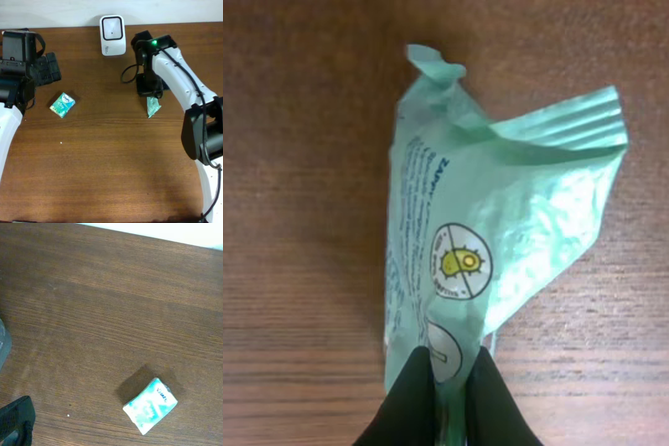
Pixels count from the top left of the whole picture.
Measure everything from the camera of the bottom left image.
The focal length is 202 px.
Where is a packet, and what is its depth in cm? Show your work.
Position in the image: (150, 405)
Edge pixels: (132, 422), (169, 388)
Size in the image = √((169 - 132)² + (422 - 388)²) = 50 px
True size ≈ 7.8 cm
Distance = focal length × true size / size in the image = 202 × 7.8 / 50 = 31.5 cm
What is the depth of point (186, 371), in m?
0.366
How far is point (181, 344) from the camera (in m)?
0.381
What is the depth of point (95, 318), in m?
0.389
